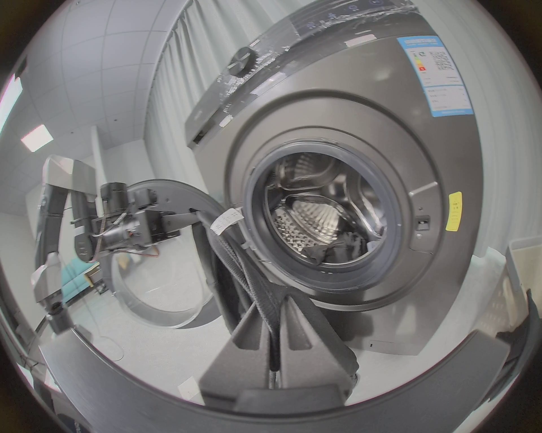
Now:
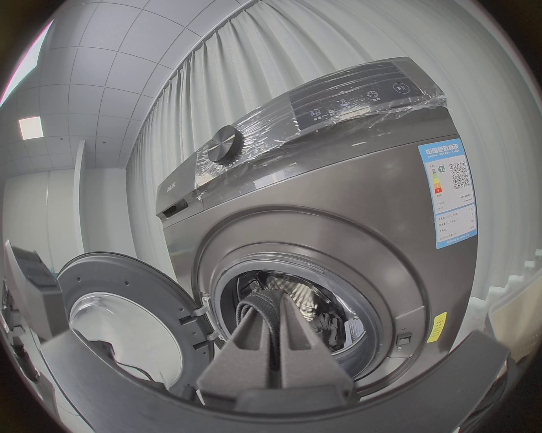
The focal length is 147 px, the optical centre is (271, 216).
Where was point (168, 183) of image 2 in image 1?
[194, 113]
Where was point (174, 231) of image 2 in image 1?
[205, 151]
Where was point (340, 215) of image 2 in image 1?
[342, 91]
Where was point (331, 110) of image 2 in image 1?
[322, 20]
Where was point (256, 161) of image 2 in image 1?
[270, 65]
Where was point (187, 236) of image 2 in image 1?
[217, 151]
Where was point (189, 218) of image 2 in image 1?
[218, 133]
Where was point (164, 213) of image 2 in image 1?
[194, 141]
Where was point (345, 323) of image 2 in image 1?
[368, 241]
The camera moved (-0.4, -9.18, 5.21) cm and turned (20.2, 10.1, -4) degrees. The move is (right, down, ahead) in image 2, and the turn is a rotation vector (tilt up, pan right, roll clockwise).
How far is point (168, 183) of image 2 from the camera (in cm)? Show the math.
Same point in image 1: (194, 113)
Lens distortion: too large to triangulate
Depth ≈ 30.5 cm
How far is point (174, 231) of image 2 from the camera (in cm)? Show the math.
Same point in image 1: (205, 151)
Lens distortion: too large to triangulate
Depth ≈ 30.6 cm
